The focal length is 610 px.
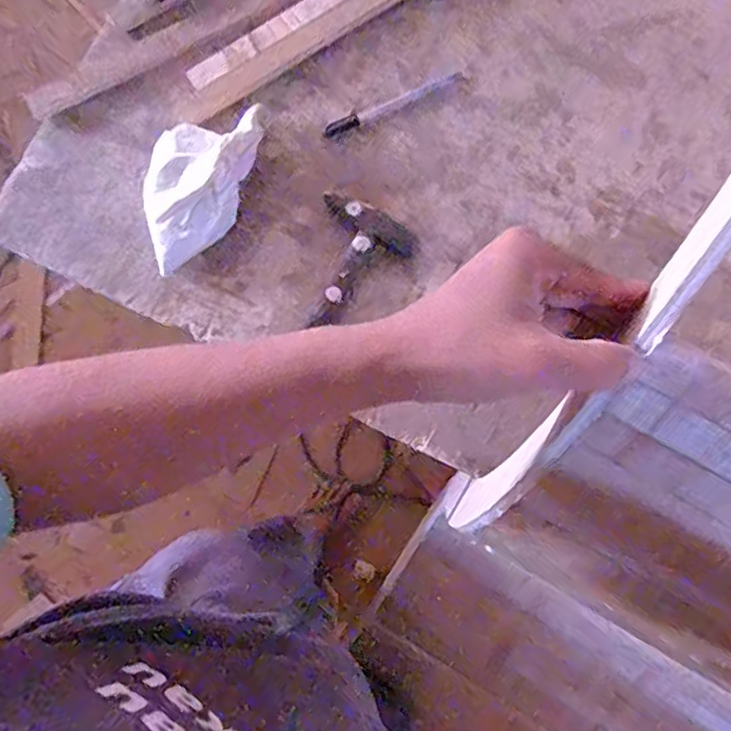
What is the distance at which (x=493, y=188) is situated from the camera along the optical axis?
61.1 cm

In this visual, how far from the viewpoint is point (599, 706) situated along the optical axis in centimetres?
78.8

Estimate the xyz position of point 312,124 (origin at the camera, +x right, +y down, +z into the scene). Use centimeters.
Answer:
(-5.5, -24.6, 62.3)

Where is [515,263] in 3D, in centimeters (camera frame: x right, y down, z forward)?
(7.5, -5.1, 30.4)

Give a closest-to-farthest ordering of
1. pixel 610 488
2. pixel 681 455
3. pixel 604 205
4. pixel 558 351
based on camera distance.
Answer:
pixel 558 351 < pixel 681 455 < pixel 610 488 < pixel 604 205

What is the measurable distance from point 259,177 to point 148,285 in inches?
6.01

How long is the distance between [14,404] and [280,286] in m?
0.322

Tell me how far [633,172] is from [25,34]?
185.3 cm

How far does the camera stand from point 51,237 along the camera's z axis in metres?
0.623

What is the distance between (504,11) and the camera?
65.3cm

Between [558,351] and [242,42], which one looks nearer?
[558,351]

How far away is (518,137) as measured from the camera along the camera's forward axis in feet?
2.049

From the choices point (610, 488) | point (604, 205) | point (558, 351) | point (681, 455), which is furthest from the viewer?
point (604, 205)

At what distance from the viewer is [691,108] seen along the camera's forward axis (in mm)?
616

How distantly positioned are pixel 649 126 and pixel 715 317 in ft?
0.669

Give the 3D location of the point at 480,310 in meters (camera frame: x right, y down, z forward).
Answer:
(0.057, -0.027, 0.303)

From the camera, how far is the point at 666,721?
76.8 centimetres

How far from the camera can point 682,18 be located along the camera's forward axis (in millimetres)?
655

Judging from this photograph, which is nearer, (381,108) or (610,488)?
(610,488)

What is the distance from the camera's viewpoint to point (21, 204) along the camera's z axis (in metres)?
0.634

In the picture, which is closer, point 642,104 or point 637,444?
point 637,444

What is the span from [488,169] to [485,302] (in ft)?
1.188

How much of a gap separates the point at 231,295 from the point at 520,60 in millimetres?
390
